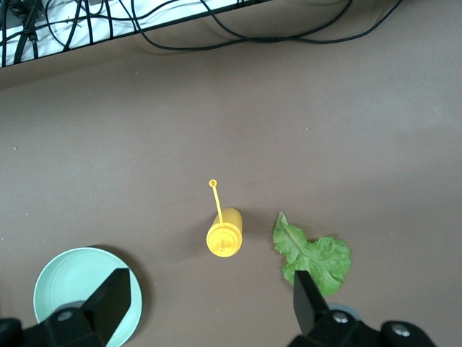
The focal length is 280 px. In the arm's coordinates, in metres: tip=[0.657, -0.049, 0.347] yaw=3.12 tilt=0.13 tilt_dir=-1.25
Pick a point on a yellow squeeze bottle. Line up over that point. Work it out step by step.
Yellow squeeze bottle: at (225, 231)
Going straight down, the gripper lands at: (232, 215)
Error right in the image: about -0.007 m
Error up in the image: about -0.011 m
Image right, in the arm's axes = (cos(yaw), sin(yaw)) = (cos(3.12), sin(3.12)) = (-1.000, 0.022)
Image up, in the arm's axes = (-sin(yaw), cos(yaw)) = (-0.022, -1.000)
Move = error right * image right + error up * image up = -0.007 * (-1.000, 0.022) + (-0.011) * (-0.022, -1.000) = (0.007, 0.011) m
New position = tip + move = (0.657, -0.049) + (0.007, 0.011) = (0.664, -0.038) m
Distance to move = sqrt(0.007^2 + 0.011^2) = 0.013 m
Already lined up (within 0.02 m)? 0.013 < 0.02, so yes
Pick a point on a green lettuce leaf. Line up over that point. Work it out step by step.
Green lettuce leaf: at (325, 256)
Going straight down, the gripper lands at: (232, 215)
Error right in the image: about 0.160 m
Error up in the image: about -0.086 m
Image right, in the arm's axes = (cos(yaw), sin(yaw)) = (cos(3.12), sin(3.12)) = (-1.000, 0.022)
Image up, in the arm's axes = (-sin(yaw), cos(yaw)) = (-0.022, -1.000)
Move = error right * image right + error up * image up = 0.160 * (-1.000, 0.022) + (-0.086) * (-0.022, -1.000) = (-0.158, 0.090) m
New position = tip + move = (0.657, -0.049) + (-0.158, 0.090) = (0.499, 0.041) m
Distance to move = sqrt((-0.158)^2 + 0.090^2) = 0.182 m
Already lined up (within 0.02 m)? 0.182 >= 0.02, so no
